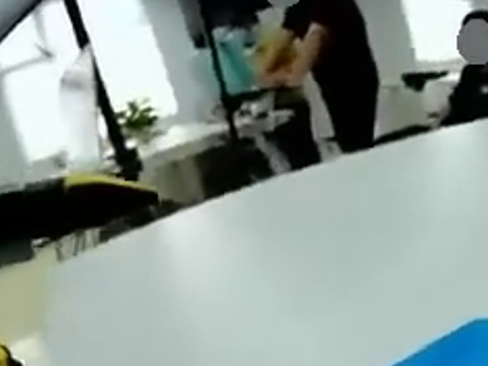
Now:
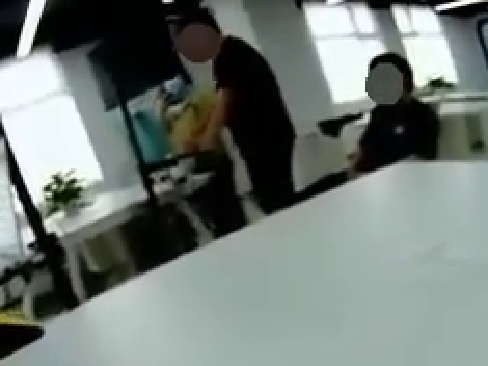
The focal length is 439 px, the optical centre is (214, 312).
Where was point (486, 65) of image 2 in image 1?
out of view
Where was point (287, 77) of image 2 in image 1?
[374, 26]
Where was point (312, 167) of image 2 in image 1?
[393, 120]
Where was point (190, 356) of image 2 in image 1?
[286, 272]
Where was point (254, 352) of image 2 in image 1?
[359, 274]
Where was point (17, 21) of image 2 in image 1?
out of view
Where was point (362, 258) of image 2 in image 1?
[465, 199]
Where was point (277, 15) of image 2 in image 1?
out of view
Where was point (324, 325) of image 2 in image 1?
[433, 256]
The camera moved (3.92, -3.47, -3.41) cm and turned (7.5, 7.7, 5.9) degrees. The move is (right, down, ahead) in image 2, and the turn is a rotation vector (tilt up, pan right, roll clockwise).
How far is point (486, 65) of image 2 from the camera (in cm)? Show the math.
Match in image 1: out of view, so can't triangulate
Depth by eye ≈ 518.3 cm
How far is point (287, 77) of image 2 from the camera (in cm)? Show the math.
Match in image 1: (374, 26)
Lens distortion: too large to triangulate
Depth by eye ≈ 337.8 cm
